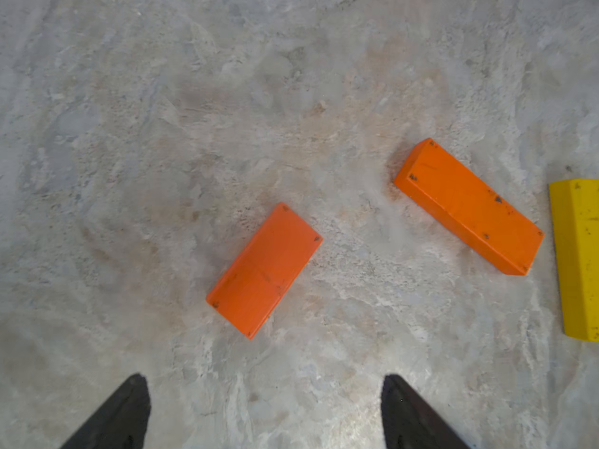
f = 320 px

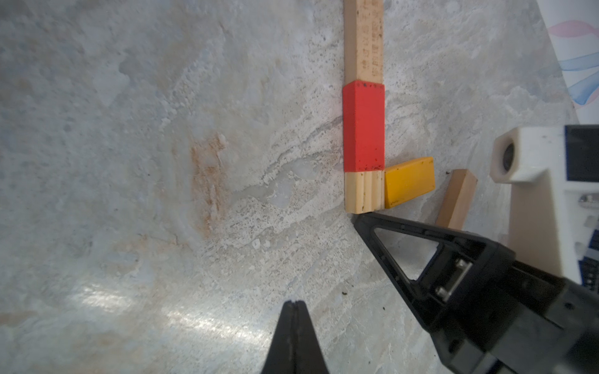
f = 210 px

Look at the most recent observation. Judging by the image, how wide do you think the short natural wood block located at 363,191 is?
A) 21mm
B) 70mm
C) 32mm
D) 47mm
C)

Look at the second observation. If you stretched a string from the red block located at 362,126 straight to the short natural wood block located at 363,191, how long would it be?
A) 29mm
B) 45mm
B)

